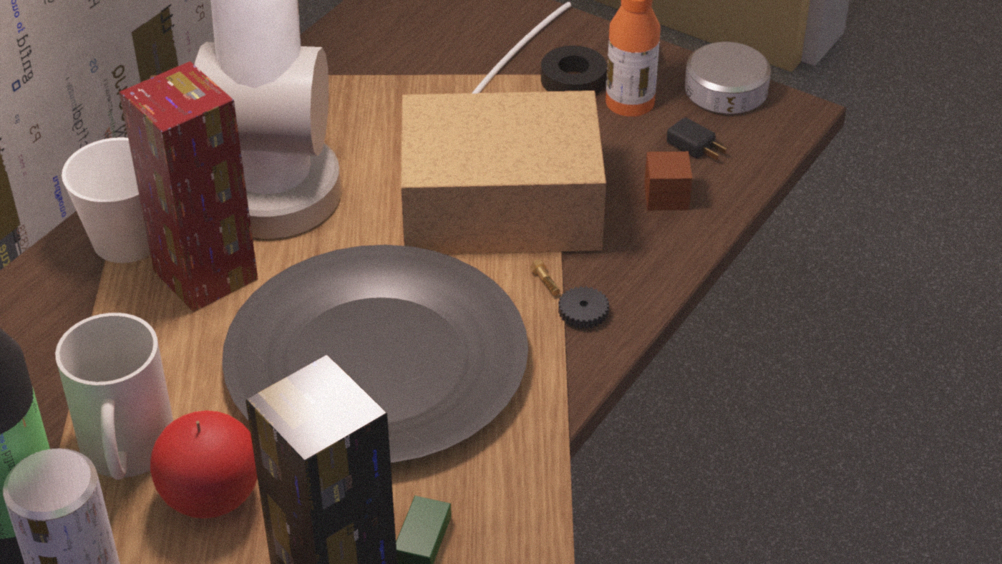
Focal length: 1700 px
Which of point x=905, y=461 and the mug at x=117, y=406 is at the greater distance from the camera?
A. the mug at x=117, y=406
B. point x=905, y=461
B
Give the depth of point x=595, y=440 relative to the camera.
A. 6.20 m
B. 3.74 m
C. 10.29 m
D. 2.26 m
D
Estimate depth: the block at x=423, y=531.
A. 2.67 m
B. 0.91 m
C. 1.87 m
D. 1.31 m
D
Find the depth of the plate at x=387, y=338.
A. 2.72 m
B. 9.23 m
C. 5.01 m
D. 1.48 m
D
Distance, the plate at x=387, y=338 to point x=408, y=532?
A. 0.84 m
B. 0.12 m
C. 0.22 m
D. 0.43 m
C
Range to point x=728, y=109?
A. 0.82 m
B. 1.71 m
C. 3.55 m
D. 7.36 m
B
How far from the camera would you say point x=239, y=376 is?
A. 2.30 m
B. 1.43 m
B
